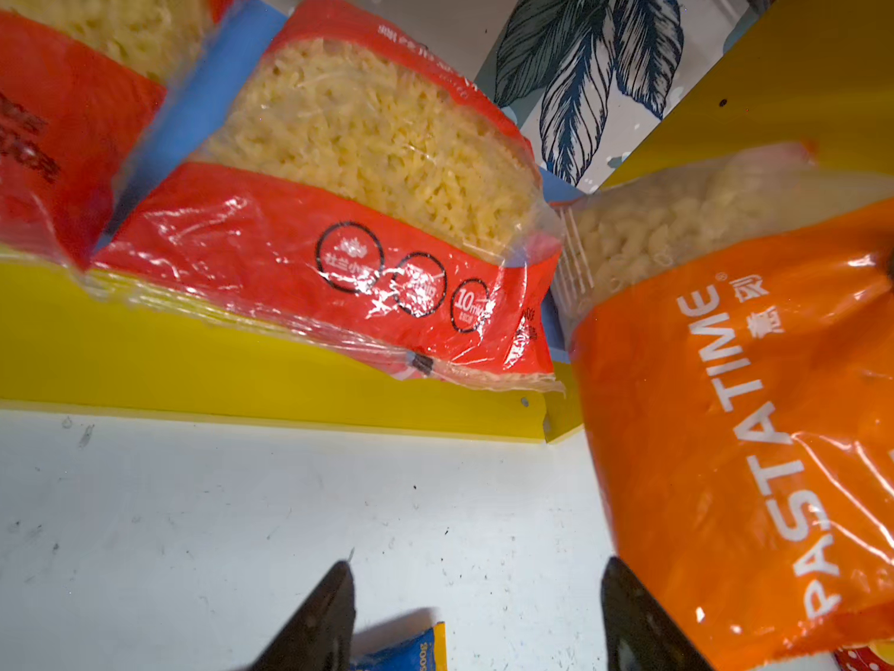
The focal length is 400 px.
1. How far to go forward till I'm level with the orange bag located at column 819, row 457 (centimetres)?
It's 4.9 centimetres.
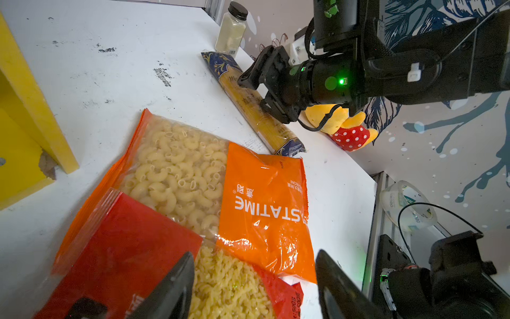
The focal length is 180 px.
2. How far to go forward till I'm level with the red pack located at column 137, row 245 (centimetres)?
It's 4.4 centimetres.
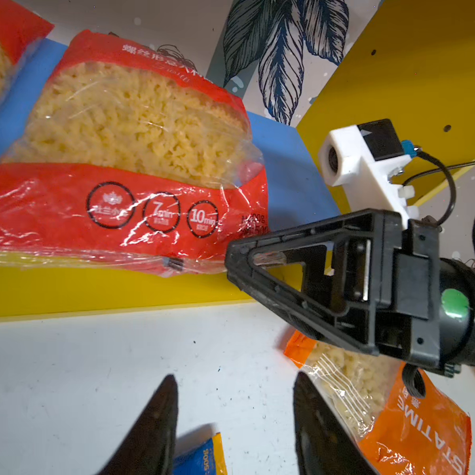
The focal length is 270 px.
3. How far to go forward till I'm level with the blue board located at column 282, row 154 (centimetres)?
It's 28.2 centimetres.
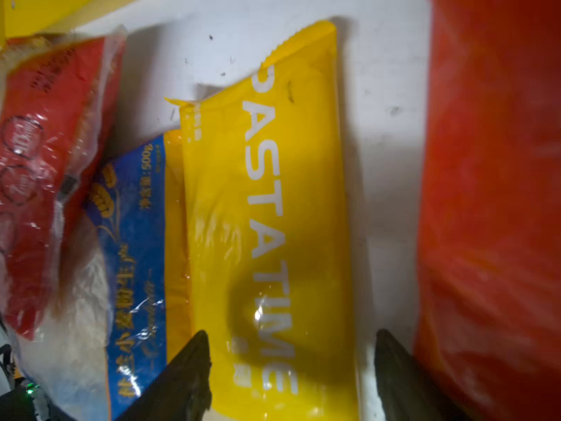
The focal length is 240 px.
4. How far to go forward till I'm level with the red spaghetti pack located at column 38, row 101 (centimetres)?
It's 7.4 centimetres.
